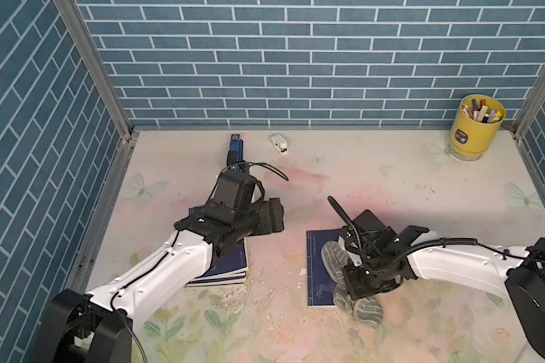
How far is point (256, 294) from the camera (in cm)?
91.3
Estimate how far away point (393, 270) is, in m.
0.669
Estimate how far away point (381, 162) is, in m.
1.157
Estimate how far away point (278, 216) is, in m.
0.804
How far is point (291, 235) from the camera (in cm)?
100.7
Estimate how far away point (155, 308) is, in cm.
51.6
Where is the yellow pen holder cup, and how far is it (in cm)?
(474, 132), 108.7 cm
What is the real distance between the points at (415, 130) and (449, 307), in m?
0.564
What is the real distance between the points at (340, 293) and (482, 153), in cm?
57.9
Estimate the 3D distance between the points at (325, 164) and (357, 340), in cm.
47.2
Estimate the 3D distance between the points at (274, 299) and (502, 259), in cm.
52.2
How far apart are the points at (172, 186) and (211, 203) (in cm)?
47.0
